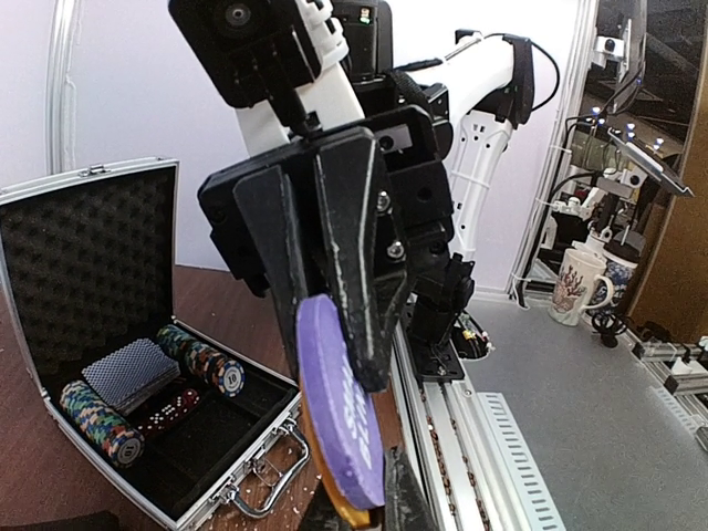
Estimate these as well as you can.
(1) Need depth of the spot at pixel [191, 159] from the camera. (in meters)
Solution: 0.619
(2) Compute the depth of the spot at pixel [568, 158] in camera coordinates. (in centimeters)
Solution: 63.9
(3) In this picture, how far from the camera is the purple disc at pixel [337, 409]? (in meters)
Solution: 0.069
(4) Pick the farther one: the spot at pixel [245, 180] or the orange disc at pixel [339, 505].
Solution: spot at pixel [245, 180]
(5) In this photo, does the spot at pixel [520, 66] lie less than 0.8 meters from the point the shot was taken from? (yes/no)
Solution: yes
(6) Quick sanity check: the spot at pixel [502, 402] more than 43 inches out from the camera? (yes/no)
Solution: no
